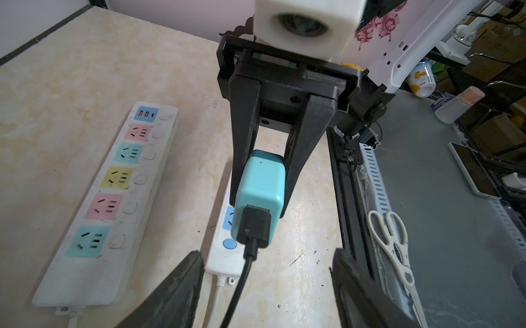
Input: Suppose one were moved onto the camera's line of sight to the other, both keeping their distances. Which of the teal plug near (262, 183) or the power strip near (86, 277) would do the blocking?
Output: The teal plug
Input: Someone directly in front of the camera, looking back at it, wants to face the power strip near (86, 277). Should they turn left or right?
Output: Right
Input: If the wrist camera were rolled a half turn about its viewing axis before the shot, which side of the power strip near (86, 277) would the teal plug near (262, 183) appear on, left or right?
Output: Left
